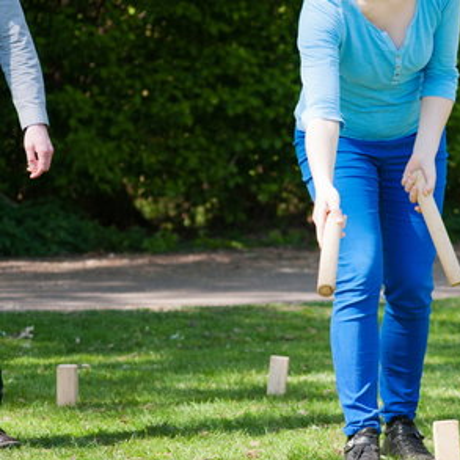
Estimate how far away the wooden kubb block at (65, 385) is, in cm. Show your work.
Opposite edges: (67, 364), (67, 405)
True size ≈ 18.6 cm
Apparent size = 405 - 364 = 41 px
Focal length ≈ 2590 px
Depth = focal length · true size / apparent size = 2590 · 18.6 / 41 = 1175.0 cm
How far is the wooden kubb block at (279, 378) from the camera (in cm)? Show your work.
Opposite edges: (280, 355), (275, 396)
True size ≈ 19.0 cm
Apparent size = √((280 - 275)² + (396 - 355)²) = 41 px
Depth = focal length · true size / apparent size = 2590 · 19.0 / 41 = 1200.2 cm
